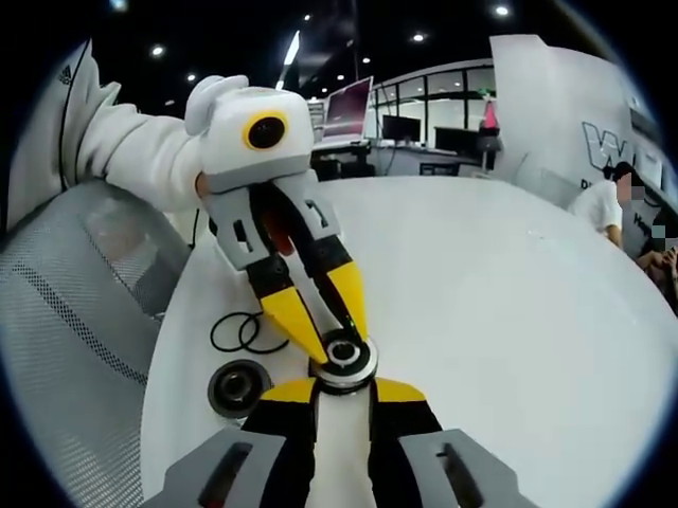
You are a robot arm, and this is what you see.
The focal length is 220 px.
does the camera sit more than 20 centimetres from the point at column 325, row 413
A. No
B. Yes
A. No
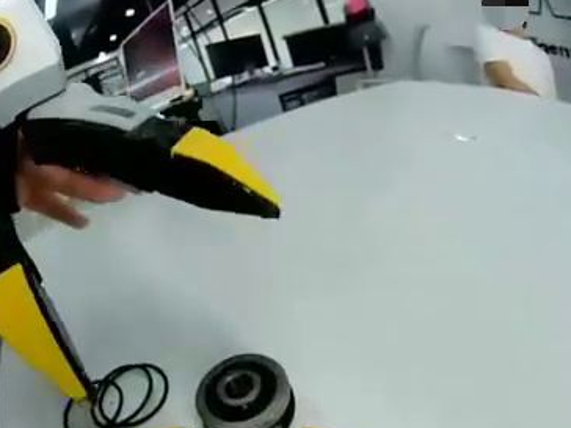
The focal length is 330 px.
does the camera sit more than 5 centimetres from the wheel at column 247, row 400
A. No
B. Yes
B. Yes
